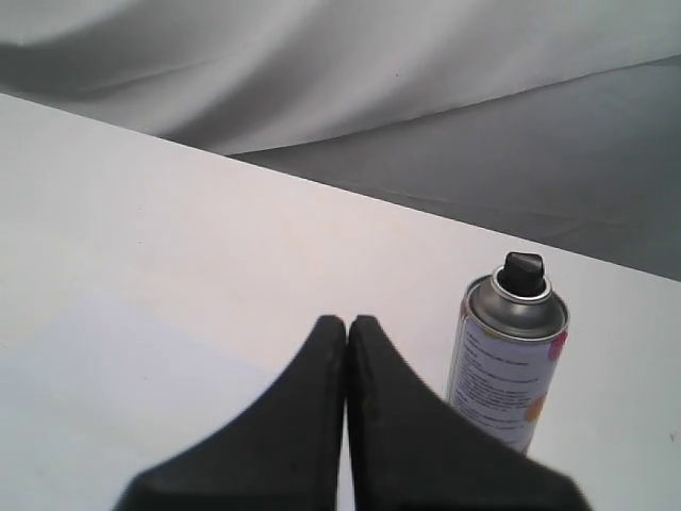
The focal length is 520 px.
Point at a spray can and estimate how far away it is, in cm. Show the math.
Pixel: (510, 367)
Endpoints: (456, 328), (557, 363)
Size in the image = √((557 - 456)² + (363 - 328)²) = 107 px
Physical size ≈ 5.8 cm
Distance = focal length × physical size / size in the image = 520 × 5.8 / 107 = 28.2 cm
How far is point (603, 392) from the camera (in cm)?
41.9
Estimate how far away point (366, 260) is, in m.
0.558
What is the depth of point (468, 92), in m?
0.809
